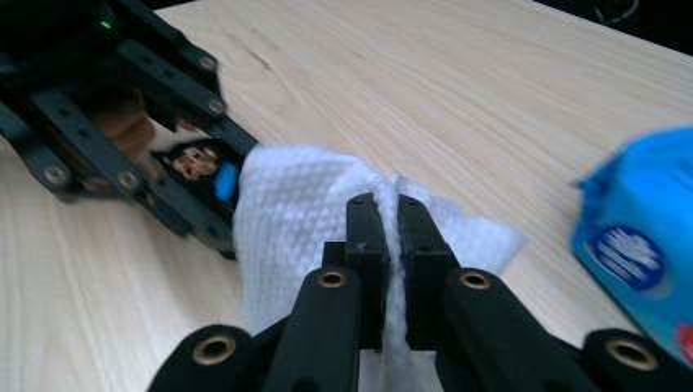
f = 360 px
Query: How far are the white wipe near <327, 221> and the pack near <644, 245> from each other? Roughly is fine. Answer in a sentence.
Result: The distance of the white wipe near <327, 221> from the pack near <644, 245> is about 14 cm.
Query: Order the pack near <644, 245> and the white wipe near <327, 221> by distance to the camera: which is closest? Answer in a sentence.
Result: Of the pack near <644, 245> and the white wipe near <327, 221>, the one in front from the camera's view is the white wipe.
Query: What's the distance between the spot at <458, 152> and the spot at <87, 263>? Roughly is fine. Answer in a sentence.
Result: The 3D distance between the spot at <458, 152> and the spot at <87, 263> comes to 23 cm.
Query: Say whether the spot at <445, 255> is located less than 4 cm from the camera that shot this. Reply YES or NO.
Result: NO
Query: Can you see whether the spot at <105, 170> or the spot at <458, 152> is farther from the camera? Answer in a sentence.
Result: Of the pair the spot at <105, 170> and the spot at <458, 152>, the one farther out is the spot at <458, 152>.
Query: I want to know how far the spot at <234, 173> is from the camera. Roughly is fine. Answer in a sentence.
Result: The camera's distance to the spot at <234, 173> comes out to 15 cm.
